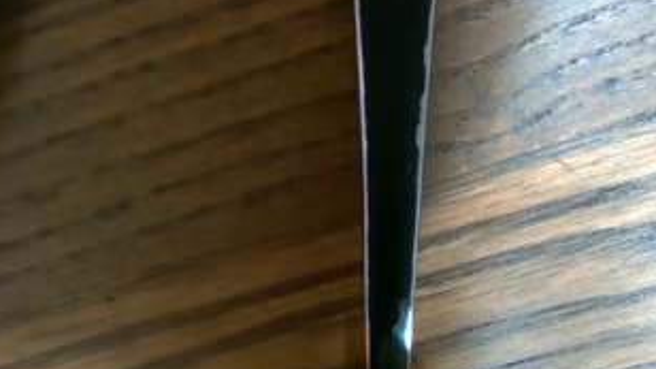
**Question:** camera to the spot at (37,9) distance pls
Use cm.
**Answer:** Approximately 8.0 cm.

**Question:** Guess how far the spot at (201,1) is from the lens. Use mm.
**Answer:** Depth: 78 mm.

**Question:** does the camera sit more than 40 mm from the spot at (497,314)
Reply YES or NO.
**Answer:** YES.

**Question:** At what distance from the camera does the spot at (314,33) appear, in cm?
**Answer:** 7.8 cm from the camera.

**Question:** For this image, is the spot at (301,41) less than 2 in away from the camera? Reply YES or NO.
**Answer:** NO.

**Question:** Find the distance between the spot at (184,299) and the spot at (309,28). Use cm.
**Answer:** I get 4.0 cm.

